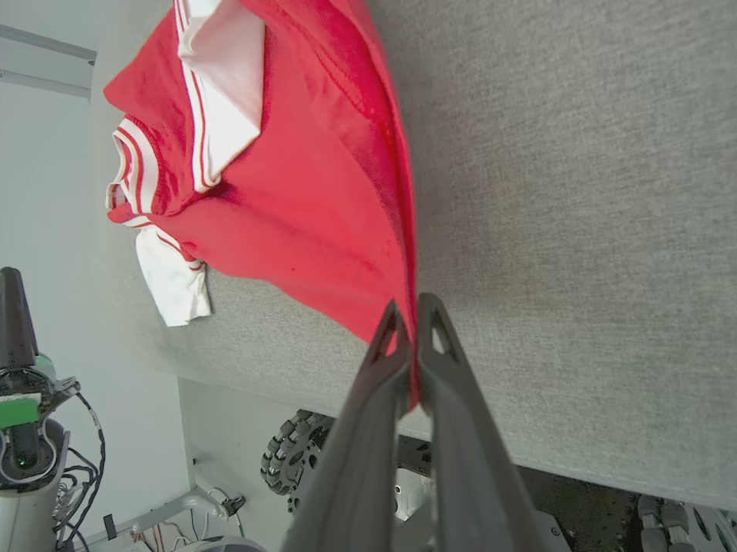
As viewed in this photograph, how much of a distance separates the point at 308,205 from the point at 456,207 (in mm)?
91

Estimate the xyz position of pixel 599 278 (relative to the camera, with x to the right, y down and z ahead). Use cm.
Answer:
(8.1, 0.1, 12.6)

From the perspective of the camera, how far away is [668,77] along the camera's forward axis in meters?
0.106

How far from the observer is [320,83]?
0.154 meters

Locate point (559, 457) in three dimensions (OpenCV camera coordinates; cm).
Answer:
(7.7, 7.3, 14.5)

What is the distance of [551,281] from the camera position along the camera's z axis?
13.7 cm

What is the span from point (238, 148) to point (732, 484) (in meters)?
0.273

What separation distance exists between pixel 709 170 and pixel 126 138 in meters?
0.361

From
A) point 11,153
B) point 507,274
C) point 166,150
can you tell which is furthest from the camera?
point 11,153

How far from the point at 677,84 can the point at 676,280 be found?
6.0 cm

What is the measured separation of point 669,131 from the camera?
0.352 ft

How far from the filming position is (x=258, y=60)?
0.215 m

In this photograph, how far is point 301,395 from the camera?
0.867 feet

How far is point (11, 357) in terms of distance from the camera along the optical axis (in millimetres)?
346

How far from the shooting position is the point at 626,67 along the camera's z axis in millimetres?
113

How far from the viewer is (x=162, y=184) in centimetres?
29.8

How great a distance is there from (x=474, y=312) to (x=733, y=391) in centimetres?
8.9

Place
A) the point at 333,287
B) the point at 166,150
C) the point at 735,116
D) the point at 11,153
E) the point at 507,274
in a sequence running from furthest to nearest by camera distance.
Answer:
the point at 11,153
the point at 166,150
the point at 333,287
the point at 507,274
the point at 735,116

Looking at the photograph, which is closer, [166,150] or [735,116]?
[735,116]

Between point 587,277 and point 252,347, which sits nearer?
point 587,277

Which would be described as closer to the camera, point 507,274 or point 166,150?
point 507,274

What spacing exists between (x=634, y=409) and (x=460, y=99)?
13.6cm

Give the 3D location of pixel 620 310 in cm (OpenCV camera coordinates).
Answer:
(8.7, 1.2, 12.3)
